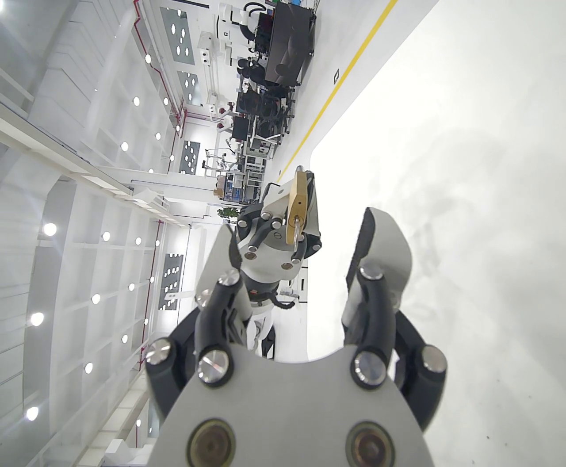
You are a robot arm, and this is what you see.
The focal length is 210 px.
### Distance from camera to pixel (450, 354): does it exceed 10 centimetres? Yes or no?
yes

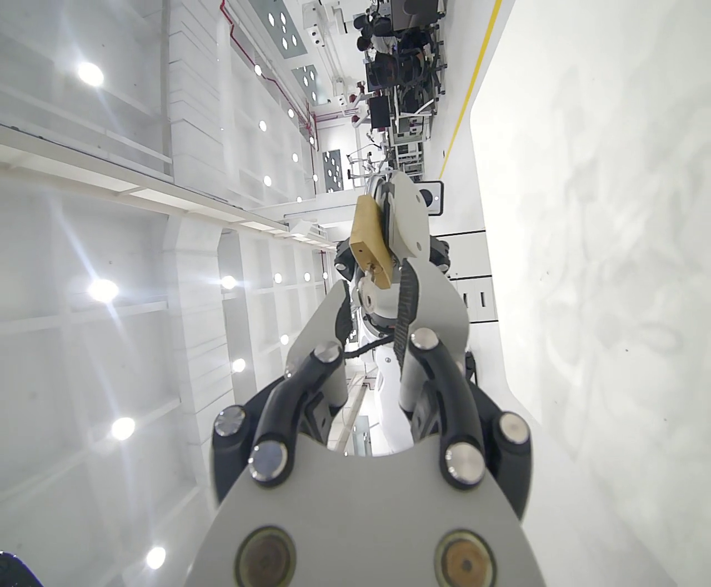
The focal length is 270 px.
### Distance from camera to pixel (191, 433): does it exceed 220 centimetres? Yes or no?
yes

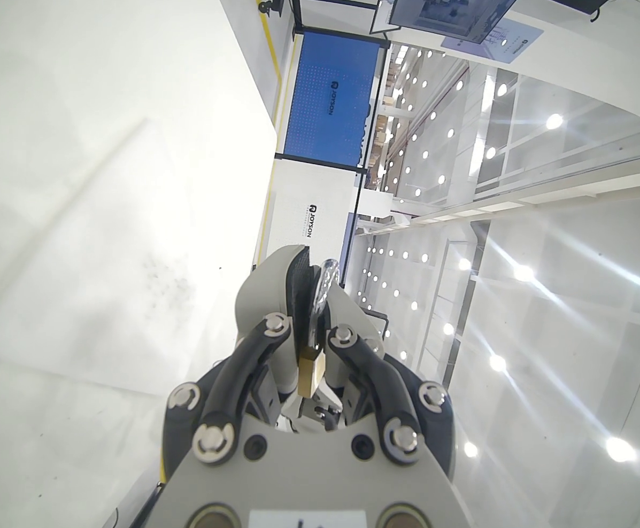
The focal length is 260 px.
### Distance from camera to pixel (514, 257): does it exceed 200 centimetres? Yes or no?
yes

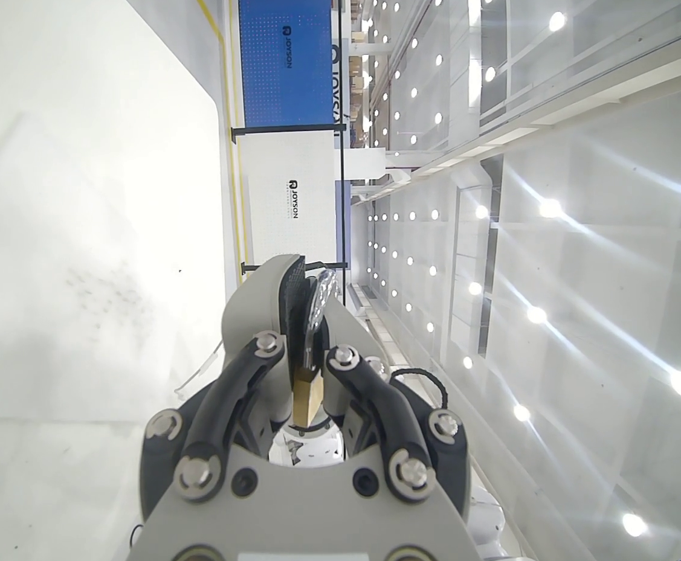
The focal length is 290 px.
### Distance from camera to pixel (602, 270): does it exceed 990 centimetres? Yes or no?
no

